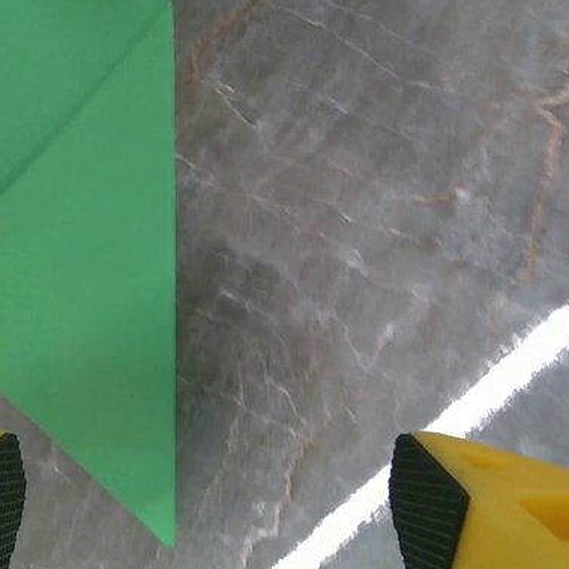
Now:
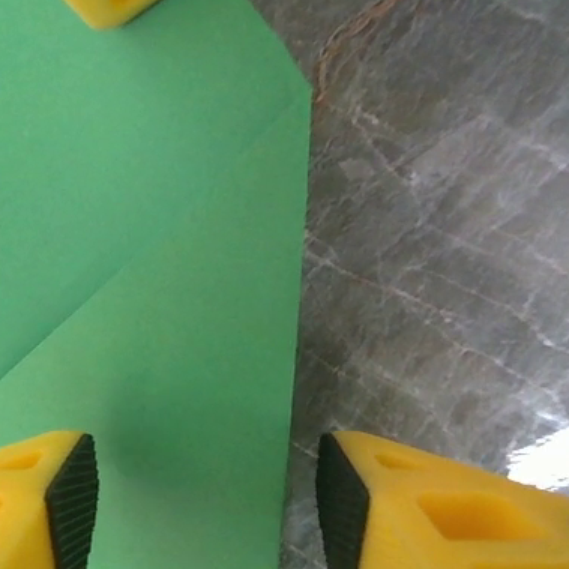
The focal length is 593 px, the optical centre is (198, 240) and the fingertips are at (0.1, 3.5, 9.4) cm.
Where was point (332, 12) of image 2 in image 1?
[198, 22]
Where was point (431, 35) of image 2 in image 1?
[260, 35]
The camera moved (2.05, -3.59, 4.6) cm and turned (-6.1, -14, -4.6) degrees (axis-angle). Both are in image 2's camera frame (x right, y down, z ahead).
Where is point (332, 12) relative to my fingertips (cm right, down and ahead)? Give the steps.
Same point in image 1: (198, 22)
Lens distortion: small
Without the rotation = (198, 22) rotated by (6.1, 14, 4.6) degrees = (371, -56)
Disparity in y = -56 - 12 = -68 px
Pixels from centre = -56 - 240 = -296 px
Depth = (focal length * move down - pixels from centre * move ahead) / disparity = (593 * (-3.59) - (-296) * 4.6) / (-68) = (-2128.87 - (-1361.6)) / (-68) = -767.27 / (-68) = 11.3 cm
Right of the camera = (x - centre x) * depth / focal length = (332 - 198) * 11.3 / 593 = 2.6 cm
Down from the camera = (y - centre y) * depth / focal length = (12 - 240) * 11.3 / 593 = -4.3 cm
From the fingertips = (right, down, depth) - fingertips = (2.6, -4.3, 11.3) - (0.1, 3.5, 9.4) = (2.5, -7.8, 1.9) cm
Between the fingers? no
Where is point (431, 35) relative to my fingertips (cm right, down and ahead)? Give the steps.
Same point in image 1: (260, 35)
Lens distortion: small
Without the rotation = (260, 35) rotated by (6.1, 14, 4.6) degrees = (441, -42)
Disparity in y = -42 - 35 = -77 px
Pixels from centre = -42 - 240 = -282 px
Depth = (focal length * move down - pixels from centre * move ahead) / disparity = (593 * (-3.59) - (-282) * 4.6) / (-77) = (-2128.87 - (-1297.2)) / (-77) = -831.67 / (-77) = 10.8 cm
Right of the camera = (x - centre x) * depth / focal length = (431 - 198) * 10.8 / 593 = 4.2 cm
Down from the camera = (y - centre y) * depth / focal length = (35 - 240) * 10.8 / 593 = -3.7 cm
From the fingertips = (right, down, depth) - fingertips = (4.2, -3.7, 10.8) - (0.1, 3.5, 9.4) = (4.1, -7.2, 1.4) cm
Between the fingers? no
